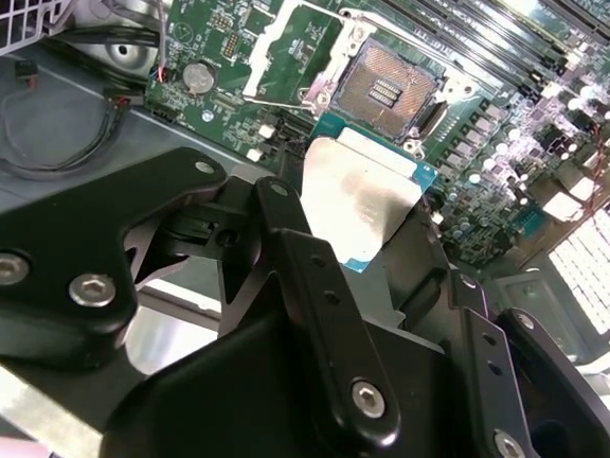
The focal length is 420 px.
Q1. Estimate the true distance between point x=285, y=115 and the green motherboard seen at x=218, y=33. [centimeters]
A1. 6.6cm

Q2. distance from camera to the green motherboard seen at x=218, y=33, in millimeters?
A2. 262mm

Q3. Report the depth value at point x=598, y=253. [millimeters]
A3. 268mm

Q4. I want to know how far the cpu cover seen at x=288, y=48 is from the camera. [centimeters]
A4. 26.5cm

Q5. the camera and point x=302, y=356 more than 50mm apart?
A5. yes

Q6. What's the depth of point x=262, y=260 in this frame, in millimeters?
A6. 96mm

